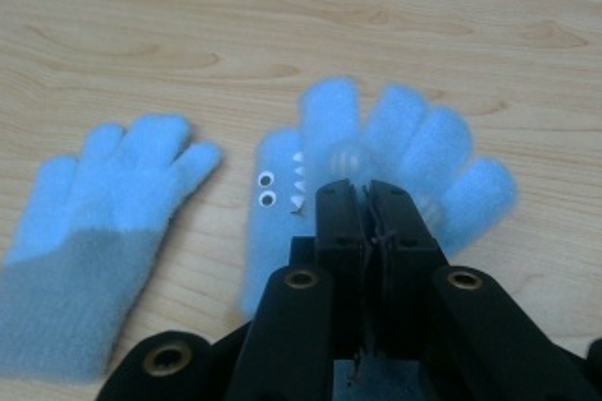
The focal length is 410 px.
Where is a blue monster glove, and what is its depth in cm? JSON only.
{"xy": [107, 195], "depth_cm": 18.5}
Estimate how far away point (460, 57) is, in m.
0.240
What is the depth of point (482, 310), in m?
0.065
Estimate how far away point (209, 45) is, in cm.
25.4
